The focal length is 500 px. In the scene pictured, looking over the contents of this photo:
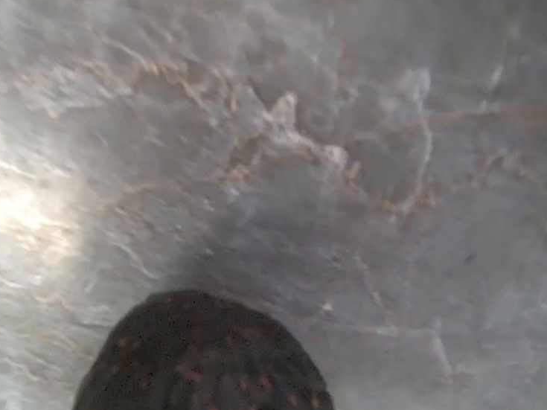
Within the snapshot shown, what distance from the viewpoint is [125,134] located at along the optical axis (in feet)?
0.31

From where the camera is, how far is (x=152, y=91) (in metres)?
0.09

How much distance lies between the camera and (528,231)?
115 mm

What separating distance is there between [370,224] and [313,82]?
3.0cm

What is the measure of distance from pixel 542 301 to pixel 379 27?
6.9 centimetres

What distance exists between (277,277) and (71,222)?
0.147ft

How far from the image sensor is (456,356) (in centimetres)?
12.3

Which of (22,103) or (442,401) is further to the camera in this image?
(442,401)

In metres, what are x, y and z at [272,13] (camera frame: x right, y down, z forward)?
(-0.001, -0.032, 0.093)

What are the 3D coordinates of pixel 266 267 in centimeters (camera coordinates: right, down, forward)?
(-0.2, 1.3, 10.8)

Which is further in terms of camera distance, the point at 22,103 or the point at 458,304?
the point at 458,304

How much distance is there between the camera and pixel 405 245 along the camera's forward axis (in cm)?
11.2

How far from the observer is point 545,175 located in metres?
0.11

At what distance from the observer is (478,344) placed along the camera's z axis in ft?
0.40

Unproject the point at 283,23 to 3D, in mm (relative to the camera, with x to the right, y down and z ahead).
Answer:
(1, -31, 94)

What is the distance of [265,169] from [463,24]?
43mm

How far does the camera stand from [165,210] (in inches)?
3.93

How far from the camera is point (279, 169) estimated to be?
0.10 metres

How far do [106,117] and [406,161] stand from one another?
0.06 m

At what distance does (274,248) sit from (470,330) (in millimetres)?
50

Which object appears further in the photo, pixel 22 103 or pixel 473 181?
pixel 473 181
